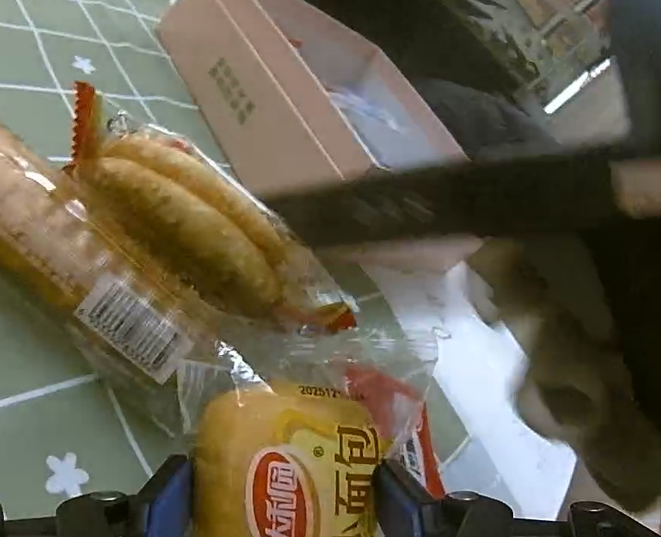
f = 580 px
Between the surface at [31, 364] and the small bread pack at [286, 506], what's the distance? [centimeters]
Around 8.8 centimeters
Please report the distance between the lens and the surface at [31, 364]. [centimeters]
Around 15.0 centimeters
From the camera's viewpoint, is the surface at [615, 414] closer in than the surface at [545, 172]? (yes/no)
No
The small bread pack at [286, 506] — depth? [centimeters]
Around 11.5 centimeters
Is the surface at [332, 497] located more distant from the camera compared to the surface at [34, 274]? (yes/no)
No
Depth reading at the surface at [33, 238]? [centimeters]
Around 14.7 centimeters
